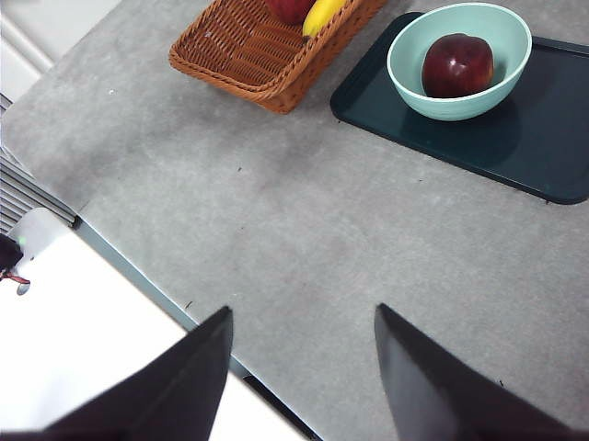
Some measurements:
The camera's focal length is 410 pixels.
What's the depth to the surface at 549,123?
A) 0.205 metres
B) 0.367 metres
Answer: B
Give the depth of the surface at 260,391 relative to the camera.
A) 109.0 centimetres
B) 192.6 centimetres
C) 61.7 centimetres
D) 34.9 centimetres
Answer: D
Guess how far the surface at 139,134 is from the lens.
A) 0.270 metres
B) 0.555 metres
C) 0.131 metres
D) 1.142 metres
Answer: B
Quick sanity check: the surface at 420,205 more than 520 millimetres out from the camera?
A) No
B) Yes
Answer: A
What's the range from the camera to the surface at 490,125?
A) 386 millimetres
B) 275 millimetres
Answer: A
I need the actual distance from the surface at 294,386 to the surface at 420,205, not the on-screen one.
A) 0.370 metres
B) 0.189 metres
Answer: B
